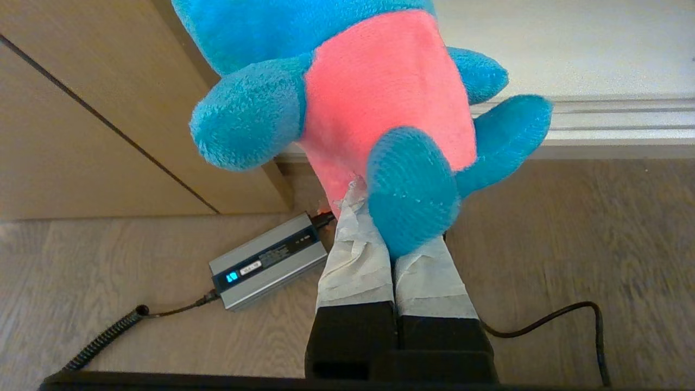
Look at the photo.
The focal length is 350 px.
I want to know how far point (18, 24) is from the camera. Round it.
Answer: 31 centimeters
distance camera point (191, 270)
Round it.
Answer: 72 centimeters
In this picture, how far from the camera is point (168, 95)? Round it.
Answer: 39 centimeters
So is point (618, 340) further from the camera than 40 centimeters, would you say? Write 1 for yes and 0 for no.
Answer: 1
